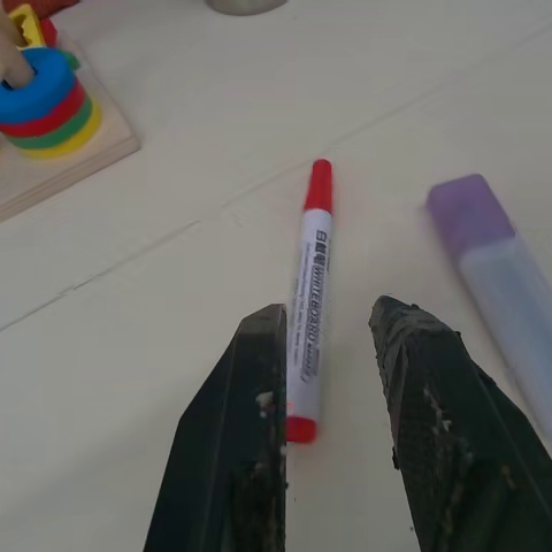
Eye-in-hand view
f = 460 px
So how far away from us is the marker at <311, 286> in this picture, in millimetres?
186 millimeters
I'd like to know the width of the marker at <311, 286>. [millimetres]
13 millimeters
